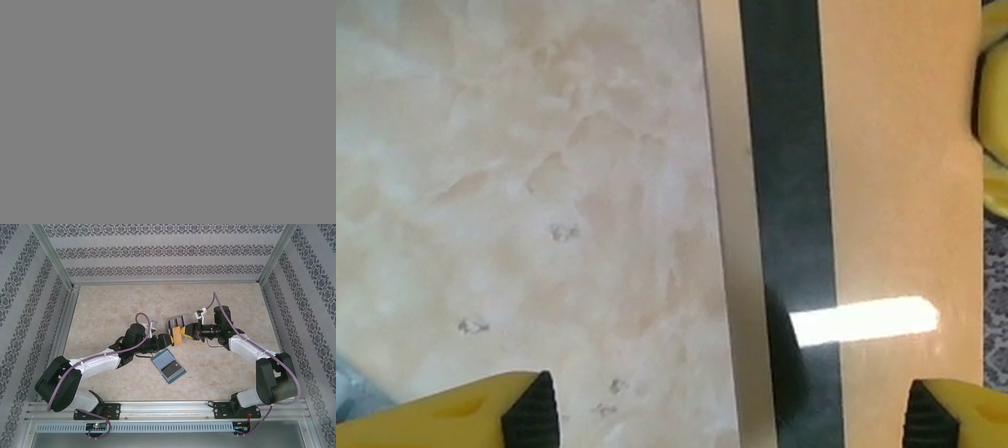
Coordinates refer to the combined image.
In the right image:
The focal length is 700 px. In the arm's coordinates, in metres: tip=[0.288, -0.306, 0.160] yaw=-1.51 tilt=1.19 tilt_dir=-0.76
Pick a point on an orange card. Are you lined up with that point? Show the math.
Orange card: pixel (854, 205)
Going straight down, the gripper lands at: (732, 409)
Gap right in the picture ≈ 0.009 m
Gap up in the picture ≈ 0.029 m
Picture right, in the arm's axes = (cos(yaw), sin(yaw)) = (cos(-1.51), sin(-1.51)) = (0.061, -0.998)
Picture up, in the arm's axes = (-sin(yaw), cos(yaw)) = (0.998, 0.061)
Move = gap right · picture right + gap up · picture up = 0.009 · (0.061, -0.998) + 0.029 · (0.998, 0.061) = (0.029, -0.007) m
Goal = tip + move = (0.288, -0.306) + (0.029, -0.007) = (0.317, -0.313) m
Distance to move = √(0.029² + (-0.007)²) = 0.030 m
Lined up (within 0.02 m)? 0.030 ≥ 0.02, so no
